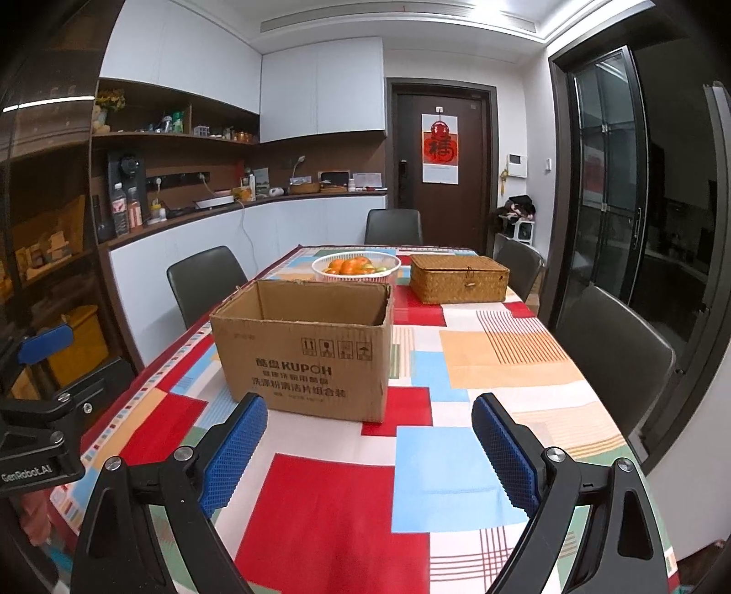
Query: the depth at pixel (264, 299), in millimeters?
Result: Approximately 464 mm.
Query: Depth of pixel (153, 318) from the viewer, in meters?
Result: Looks like 0.949 m.
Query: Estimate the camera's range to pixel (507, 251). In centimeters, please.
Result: 100.7 cm.
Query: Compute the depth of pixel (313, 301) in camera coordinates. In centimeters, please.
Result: Depth: 45.1 cm.
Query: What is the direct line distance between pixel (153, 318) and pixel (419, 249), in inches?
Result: Straight line: 49.4 in.
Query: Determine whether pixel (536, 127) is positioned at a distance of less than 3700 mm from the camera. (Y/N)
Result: Y
